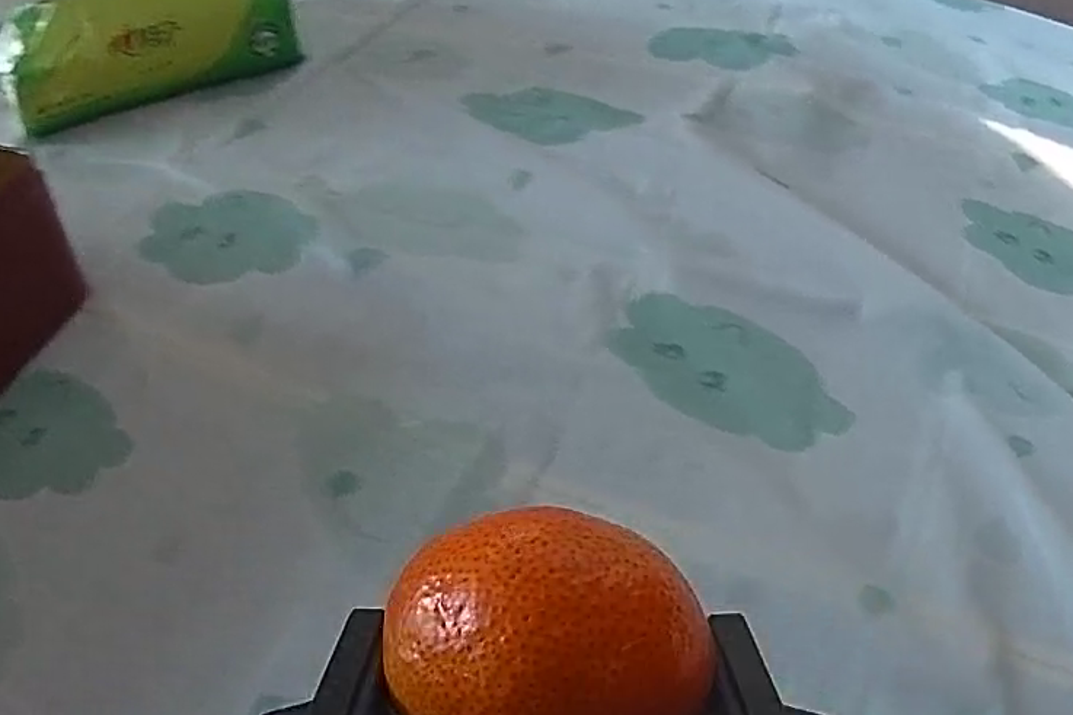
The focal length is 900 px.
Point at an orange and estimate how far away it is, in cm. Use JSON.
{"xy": [551, 648], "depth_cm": 9.4}
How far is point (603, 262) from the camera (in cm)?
26.1
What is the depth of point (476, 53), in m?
0.369
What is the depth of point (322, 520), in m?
0.199
